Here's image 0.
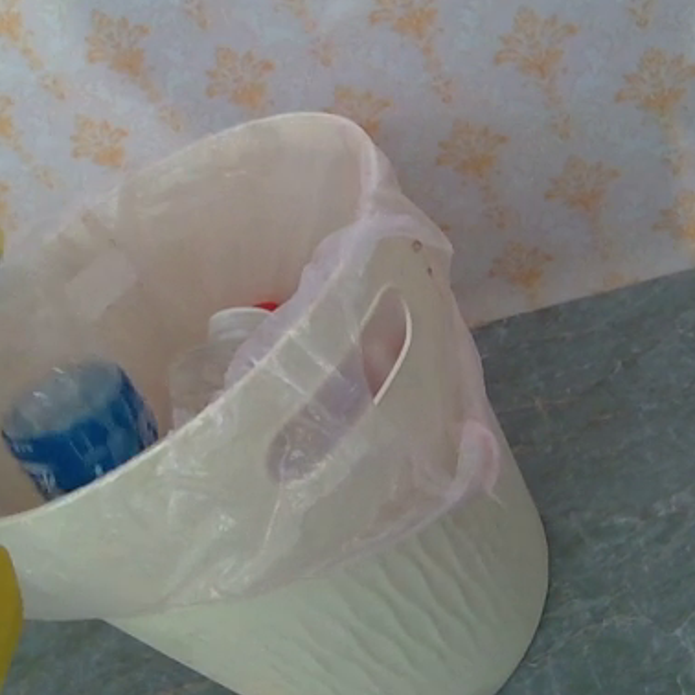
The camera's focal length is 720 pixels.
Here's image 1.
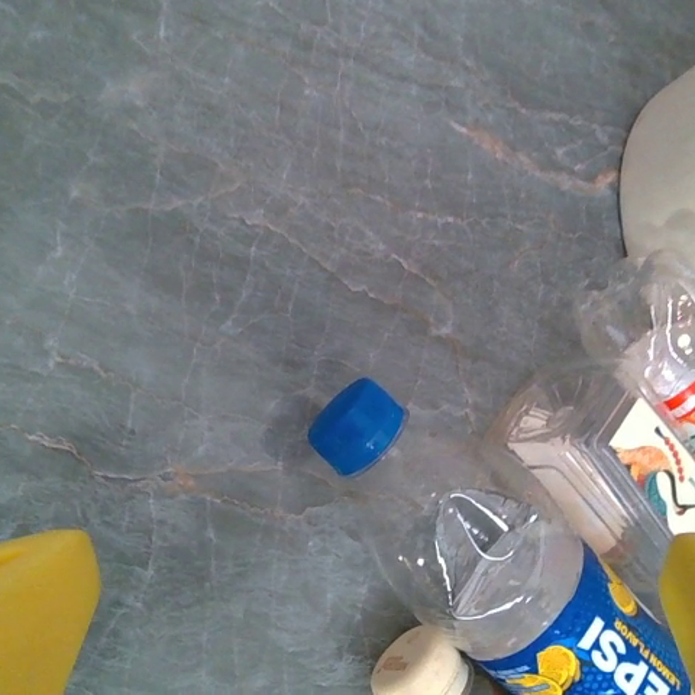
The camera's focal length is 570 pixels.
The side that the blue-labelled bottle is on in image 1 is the right.
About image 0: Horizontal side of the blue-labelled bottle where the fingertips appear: right
